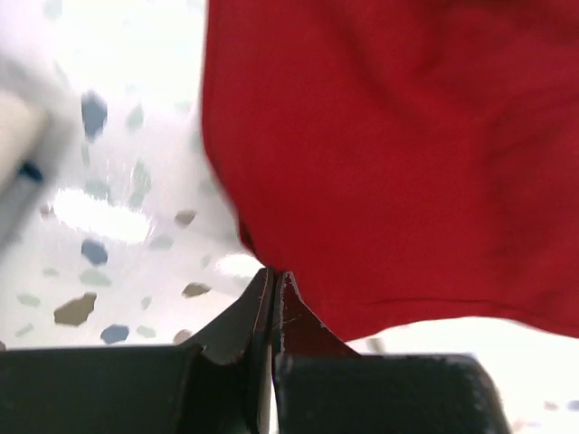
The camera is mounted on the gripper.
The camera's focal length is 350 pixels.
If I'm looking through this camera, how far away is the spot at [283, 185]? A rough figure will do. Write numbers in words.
Twenty centimetres

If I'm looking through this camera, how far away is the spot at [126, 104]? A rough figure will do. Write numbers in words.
Eighteen centimetres

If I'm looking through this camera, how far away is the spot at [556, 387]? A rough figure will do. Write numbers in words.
Thirty centimetres

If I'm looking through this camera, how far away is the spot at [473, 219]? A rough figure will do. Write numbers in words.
Twenty-four centimetres

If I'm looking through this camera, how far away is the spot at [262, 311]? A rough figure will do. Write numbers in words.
Ten centimetres

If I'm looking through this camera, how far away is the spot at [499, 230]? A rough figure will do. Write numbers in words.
Twenty-four centimetres

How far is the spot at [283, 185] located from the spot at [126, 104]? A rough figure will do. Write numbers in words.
Nine centimetres

